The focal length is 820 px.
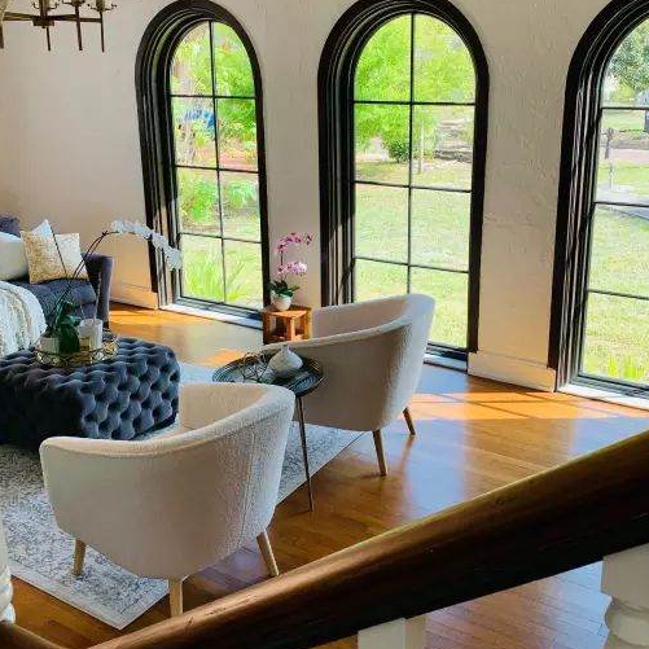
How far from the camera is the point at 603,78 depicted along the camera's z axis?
4612mm

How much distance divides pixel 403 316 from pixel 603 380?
177 centimetres

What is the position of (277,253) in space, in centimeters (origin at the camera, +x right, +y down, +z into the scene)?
(-33, -50, 573)

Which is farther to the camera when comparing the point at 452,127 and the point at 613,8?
the point at 452,127

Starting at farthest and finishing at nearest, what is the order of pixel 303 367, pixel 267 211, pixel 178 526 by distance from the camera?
pixel 267 211, pixel 303 367, pixel 178 526

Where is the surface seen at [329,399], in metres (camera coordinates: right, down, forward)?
(0.03, 0.36, 3.98)

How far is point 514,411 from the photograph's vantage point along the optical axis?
481 cm

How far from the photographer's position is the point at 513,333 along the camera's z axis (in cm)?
518

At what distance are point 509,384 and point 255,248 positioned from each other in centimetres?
228

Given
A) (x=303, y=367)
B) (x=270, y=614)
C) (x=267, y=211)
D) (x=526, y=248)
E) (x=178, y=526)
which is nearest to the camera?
(x=270, y=614)

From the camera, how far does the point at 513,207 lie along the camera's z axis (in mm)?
4973

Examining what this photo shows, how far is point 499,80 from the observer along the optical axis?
4.84 meters

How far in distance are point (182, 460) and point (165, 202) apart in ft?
13.9

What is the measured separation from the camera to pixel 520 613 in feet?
9.93

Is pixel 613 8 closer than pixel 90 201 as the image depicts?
Yes

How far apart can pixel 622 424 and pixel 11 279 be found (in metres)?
4.35

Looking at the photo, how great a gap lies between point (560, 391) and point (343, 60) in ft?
8.56

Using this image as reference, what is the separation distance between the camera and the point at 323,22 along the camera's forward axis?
5395 millimetres

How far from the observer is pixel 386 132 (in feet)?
18.1

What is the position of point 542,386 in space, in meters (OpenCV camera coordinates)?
(1.37, 0.39, 5.12)

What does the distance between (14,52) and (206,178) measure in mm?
2152

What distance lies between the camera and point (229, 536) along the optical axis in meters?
2.98
